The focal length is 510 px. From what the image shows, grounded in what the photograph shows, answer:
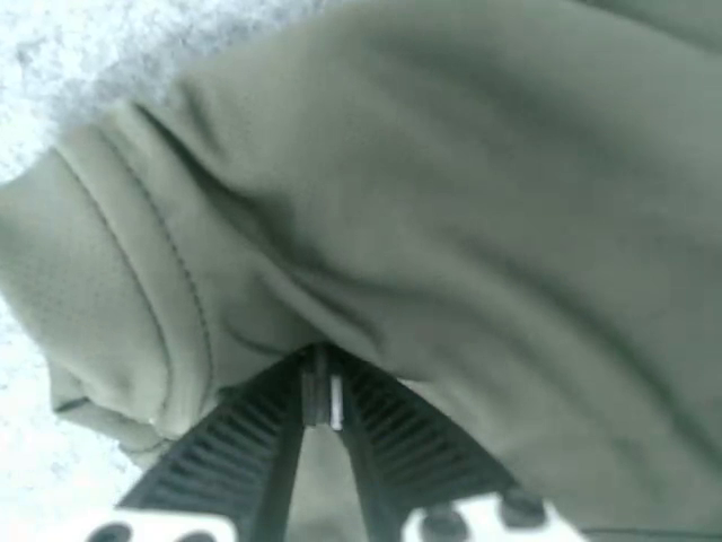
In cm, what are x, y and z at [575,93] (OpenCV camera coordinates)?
(5.3, -4.4, 12.6)

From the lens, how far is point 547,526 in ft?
0.278

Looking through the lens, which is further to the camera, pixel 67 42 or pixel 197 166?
pixel 197 166

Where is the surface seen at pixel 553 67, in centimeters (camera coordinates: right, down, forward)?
(4.7, -5.0, 12.4)

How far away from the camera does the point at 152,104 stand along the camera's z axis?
0.417 feet

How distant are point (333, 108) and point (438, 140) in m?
0.028

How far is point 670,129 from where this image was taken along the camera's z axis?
0.129 metres

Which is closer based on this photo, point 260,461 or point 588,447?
point 260,461

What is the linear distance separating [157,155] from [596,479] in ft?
0.515

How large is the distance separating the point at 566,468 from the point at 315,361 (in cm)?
8.3

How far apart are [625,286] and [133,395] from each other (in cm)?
14.0

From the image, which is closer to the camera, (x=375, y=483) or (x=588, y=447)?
(x=375, y=483)

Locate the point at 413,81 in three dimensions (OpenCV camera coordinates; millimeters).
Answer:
(13, -47, 126)

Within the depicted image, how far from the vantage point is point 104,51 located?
0.106 metres

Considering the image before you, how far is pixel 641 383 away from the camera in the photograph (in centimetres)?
14.9

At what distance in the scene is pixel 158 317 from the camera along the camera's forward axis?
13.6cm

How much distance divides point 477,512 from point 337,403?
0.168ft

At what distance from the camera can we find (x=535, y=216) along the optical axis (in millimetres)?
137

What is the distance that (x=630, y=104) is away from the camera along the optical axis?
5.02 inches

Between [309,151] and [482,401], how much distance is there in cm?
8.6

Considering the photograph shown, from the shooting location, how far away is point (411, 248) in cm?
13.8

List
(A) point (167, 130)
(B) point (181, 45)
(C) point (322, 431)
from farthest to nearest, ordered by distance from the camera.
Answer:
(C) point (322, 431), (A) point (167, 130), (B) point (181, 45)

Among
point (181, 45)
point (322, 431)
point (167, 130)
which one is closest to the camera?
point (181, 45)
